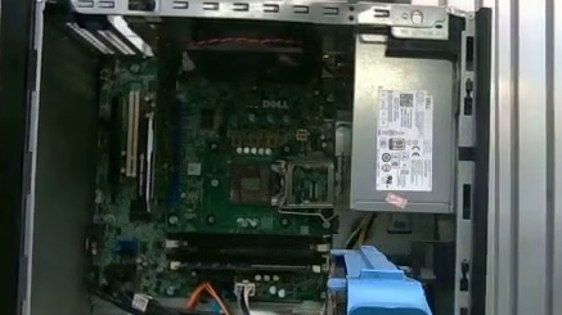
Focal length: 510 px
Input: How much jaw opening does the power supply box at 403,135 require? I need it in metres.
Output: 0.079
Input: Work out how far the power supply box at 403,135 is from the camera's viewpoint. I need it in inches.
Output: 15.4
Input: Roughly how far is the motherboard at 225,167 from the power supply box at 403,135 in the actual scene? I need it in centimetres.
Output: 21.3
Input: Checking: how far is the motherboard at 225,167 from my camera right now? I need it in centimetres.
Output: 52.4
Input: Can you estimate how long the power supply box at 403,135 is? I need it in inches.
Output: 4.6
